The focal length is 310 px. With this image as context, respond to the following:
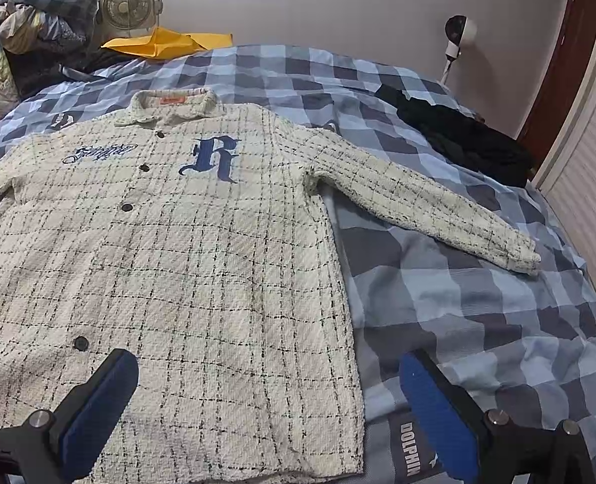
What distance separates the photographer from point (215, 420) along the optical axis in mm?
207

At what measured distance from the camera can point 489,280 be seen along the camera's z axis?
40.1 centimetres

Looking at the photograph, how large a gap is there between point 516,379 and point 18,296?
64.4cm

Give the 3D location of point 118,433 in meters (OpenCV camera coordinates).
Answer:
(-0.152, 0.164, 0.195)

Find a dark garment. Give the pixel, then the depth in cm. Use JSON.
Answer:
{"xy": [464, 139], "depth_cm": 65.0}

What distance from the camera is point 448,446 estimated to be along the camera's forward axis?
68 mm

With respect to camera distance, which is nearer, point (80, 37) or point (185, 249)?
point (185, 249)

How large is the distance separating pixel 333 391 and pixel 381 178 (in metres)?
0.36

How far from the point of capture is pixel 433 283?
0.39 meters

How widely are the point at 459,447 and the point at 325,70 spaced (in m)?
1.03

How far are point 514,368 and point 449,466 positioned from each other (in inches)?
14.01

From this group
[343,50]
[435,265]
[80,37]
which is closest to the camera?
[435,265]

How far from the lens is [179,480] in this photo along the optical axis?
0.18 m

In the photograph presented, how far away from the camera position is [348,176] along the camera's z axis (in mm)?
486

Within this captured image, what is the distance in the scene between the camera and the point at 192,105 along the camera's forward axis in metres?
0.62

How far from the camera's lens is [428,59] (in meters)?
1.89

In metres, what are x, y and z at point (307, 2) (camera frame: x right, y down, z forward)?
(0.108, -1.626, 1.626)

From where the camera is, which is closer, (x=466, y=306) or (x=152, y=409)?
(x=152, y=409)
